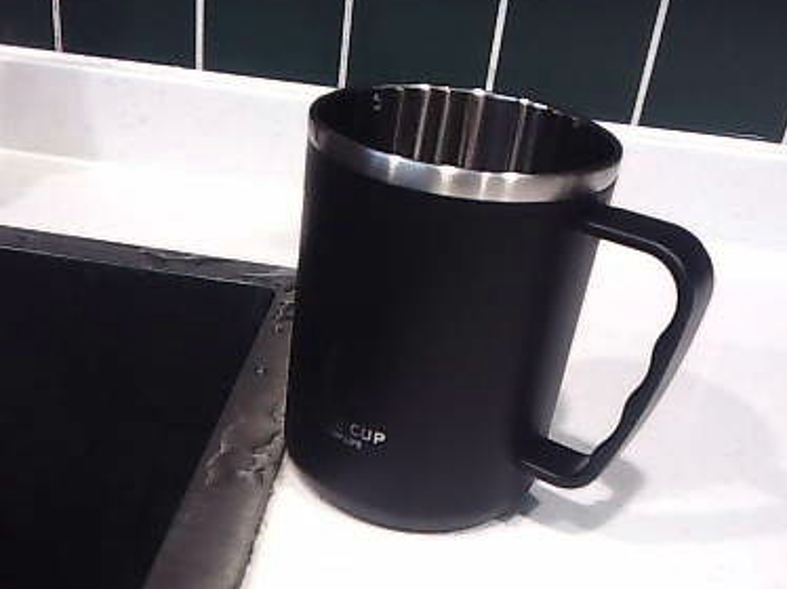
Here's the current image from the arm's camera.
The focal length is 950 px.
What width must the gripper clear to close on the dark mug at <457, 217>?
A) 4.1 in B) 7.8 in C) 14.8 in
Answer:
A)
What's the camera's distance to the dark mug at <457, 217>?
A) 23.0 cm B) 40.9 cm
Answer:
A)
